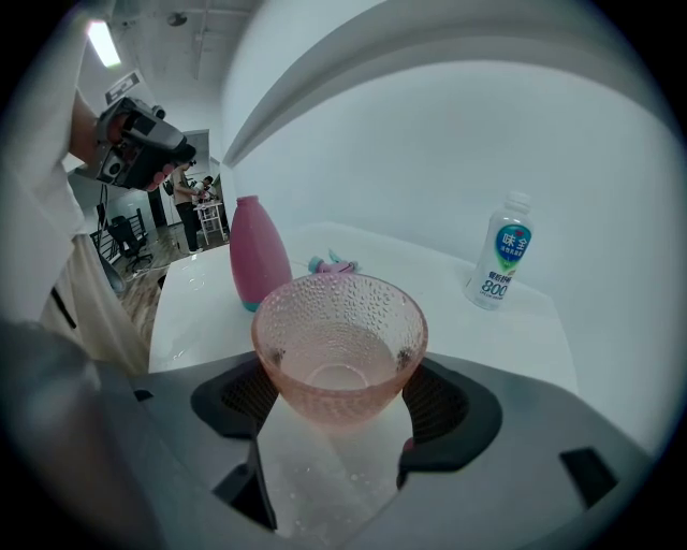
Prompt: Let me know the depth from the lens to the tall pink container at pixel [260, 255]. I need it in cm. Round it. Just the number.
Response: 19

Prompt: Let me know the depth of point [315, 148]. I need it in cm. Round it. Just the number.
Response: 69

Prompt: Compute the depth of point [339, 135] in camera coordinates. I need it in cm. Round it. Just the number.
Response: 56

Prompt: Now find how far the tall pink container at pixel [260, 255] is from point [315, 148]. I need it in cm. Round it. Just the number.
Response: 79

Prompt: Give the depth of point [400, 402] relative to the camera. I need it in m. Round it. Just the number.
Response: 0.12

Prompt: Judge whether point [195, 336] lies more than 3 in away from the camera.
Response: yes

